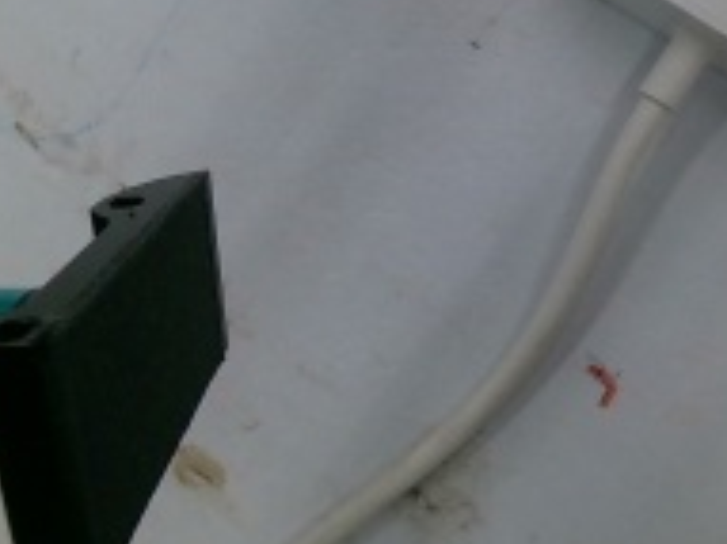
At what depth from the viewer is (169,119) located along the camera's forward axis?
9.10 inches

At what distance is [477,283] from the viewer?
214 mm

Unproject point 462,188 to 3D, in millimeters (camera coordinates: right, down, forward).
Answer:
(26, -22, 213)

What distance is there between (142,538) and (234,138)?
11.3 centimetres

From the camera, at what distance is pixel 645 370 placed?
205 mm

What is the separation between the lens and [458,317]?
215 millimetres

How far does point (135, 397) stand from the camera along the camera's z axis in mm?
89

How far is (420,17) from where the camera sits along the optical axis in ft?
0.697

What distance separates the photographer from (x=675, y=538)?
0.676 ft

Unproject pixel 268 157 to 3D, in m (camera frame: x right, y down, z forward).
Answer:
(-0.025, -0.031, 0.225)

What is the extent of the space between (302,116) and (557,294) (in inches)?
3.24

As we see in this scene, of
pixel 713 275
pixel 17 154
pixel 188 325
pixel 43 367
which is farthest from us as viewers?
pixel 17 154

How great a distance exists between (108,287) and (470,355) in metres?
0.144

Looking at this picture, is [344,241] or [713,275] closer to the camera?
[713,275]

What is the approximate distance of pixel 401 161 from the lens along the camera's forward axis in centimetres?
21.6

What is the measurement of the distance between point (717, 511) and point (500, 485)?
5.5cm

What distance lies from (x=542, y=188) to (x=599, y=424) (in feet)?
0.203

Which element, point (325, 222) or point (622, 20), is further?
point (325, 222)

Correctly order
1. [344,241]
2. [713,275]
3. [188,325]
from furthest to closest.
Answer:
1. [344,241]
2. [713,275]
3. [188,325]

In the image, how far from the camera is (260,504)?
23.2cm

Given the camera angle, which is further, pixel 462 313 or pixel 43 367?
pixel 462 313

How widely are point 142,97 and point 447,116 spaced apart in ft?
0.279

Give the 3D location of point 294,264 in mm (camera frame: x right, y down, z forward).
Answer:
(-18, -2, 225)
